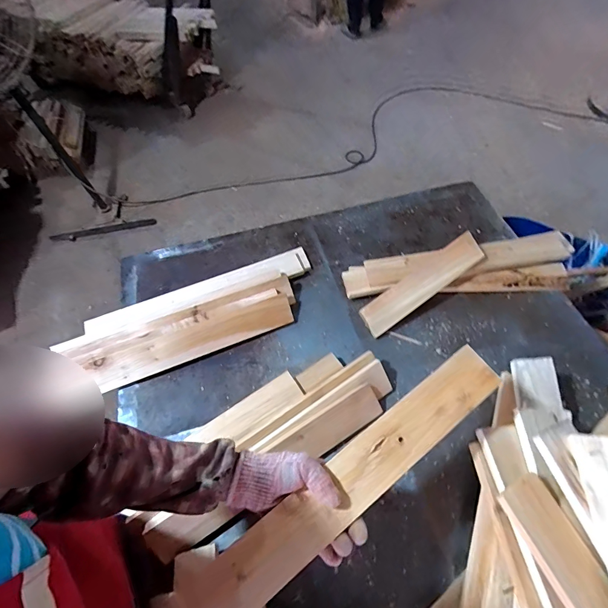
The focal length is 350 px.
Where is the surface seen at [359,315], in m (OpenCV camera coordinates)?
(0.121, 0.024, 0.764)

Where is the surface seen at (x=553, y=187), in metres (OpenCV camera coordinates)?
(1.310, -0.610, 1.844)

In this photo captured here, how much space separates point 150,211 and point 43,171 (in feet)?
2.529

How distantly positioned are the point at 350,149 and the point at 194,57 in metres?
1.058

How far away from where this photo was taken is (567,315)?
2.489 ft

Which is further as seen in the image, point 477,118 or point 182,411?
point 477,118

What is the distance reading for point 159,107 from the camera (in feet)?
7.479

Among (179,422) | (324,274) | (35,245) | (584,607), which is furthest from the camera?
(35,245)

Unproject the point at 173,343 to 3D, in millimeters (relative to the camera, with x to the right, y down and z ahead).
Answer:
(-274, 83, 736)

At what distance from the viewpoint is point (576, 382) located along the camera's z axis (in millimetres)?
696

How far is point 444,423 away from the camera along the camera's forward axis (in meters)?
0.465

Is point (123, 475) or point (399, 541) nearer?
point (123, 475)

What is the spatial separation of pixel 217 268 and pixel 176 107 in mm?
1924

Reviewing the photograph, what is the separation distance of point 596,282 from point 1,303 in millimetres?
2276

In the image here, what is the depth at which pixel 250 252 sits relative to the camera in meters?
0.905

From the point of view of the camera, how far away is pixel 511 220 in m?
1.178

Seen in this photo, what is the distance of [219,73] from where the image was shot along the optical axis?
2317 millimetres

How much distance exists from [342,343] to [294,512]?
38.7 centimetres

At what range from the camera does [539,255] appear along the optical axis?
797 millimetres

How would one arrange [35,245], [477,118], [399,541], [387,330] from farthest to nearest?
[477,118]
[35,245]
[387,330]
[399,541]

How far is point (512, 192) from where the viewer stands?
181.1 centimetres

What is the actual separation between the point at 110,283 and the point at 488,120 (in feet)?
7.569

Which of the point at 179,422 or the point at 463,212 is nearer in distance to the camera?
the point at 179,422
